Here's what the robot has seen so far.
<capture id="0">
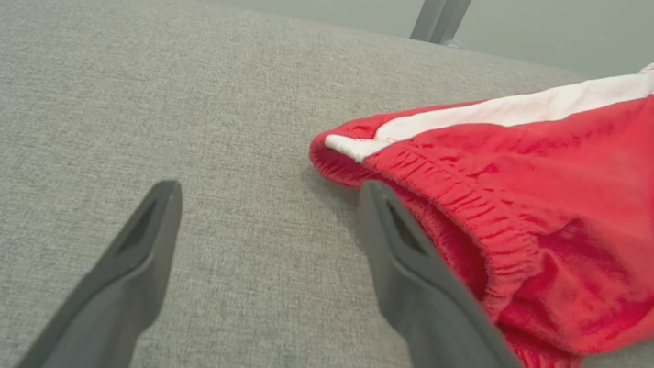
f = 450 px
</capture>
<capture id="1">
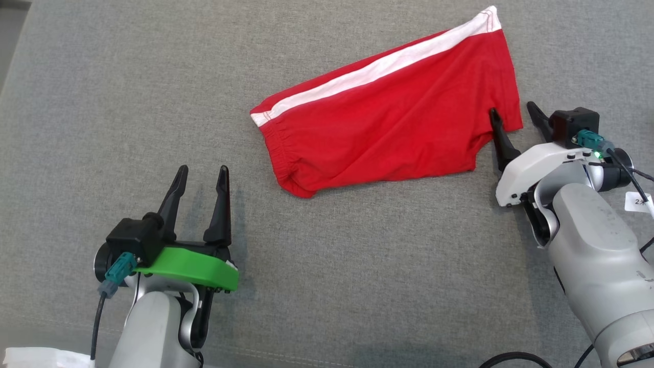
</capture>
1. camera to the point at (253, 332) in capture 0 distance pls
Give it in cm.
14.8 centimetres
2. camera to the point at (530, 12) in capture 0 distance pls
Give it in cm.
66.6 centimetres
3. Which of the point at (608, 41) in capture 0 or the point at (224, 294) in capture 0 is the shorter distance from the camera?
the point at (224, 294) in capture 0
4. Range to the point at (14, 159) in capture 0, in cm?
16.9 centimetres
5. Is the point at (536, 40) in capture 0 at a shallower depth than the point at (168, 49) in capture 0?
no
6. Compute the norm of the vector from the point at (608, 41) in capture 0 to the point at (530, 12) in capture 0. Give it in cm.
13.1 centimetres
